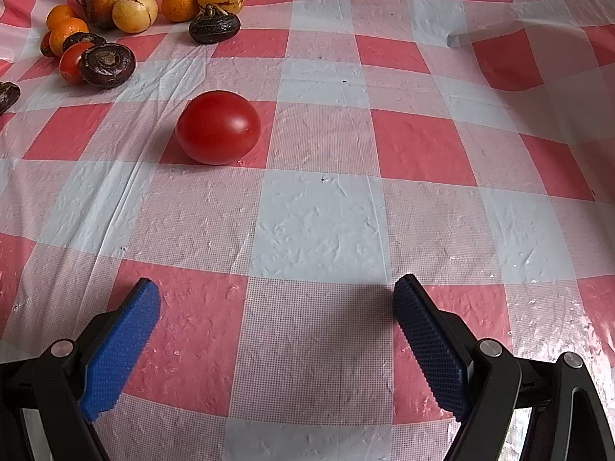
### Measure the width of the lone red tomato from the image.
3.9 cm

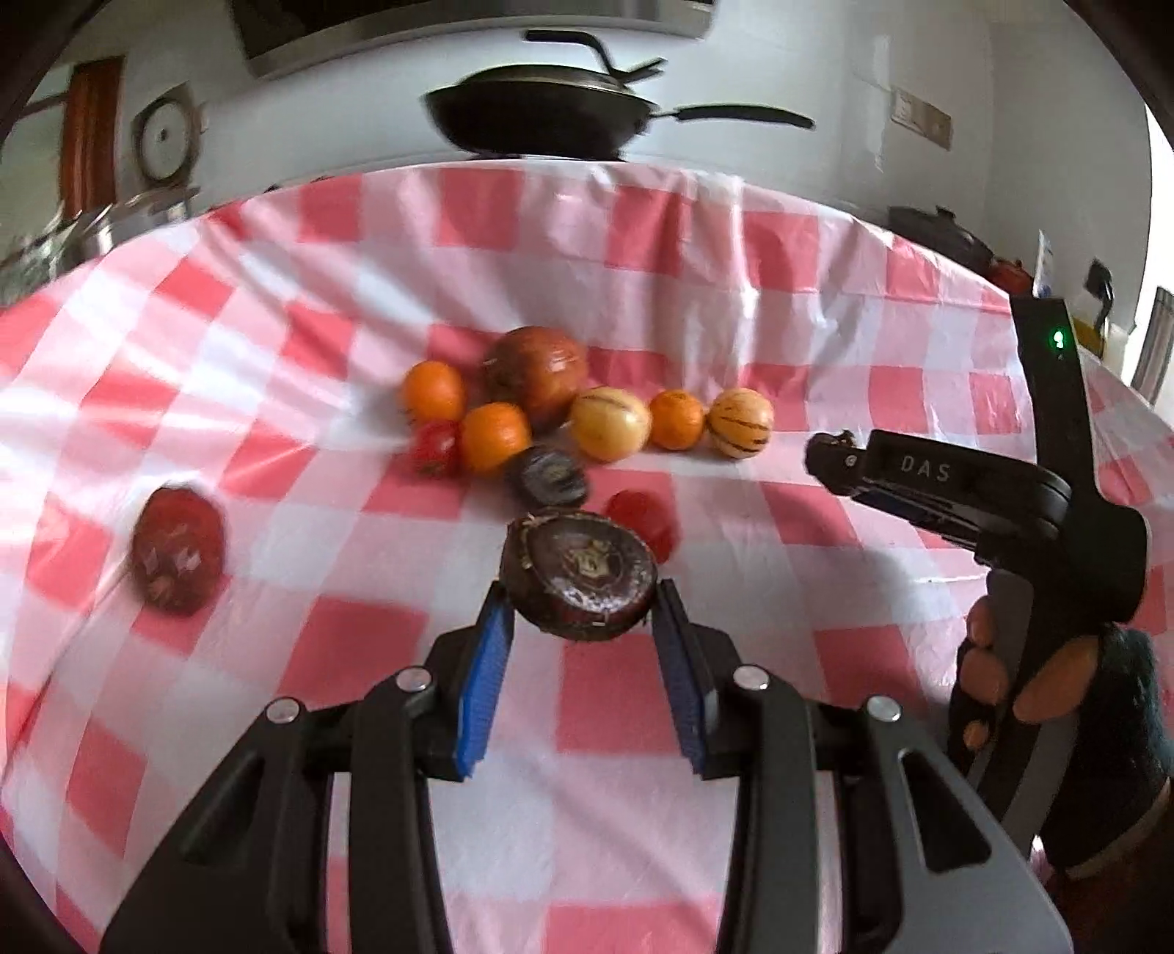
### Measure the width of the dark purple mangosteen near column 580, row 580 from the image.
4.1 cm

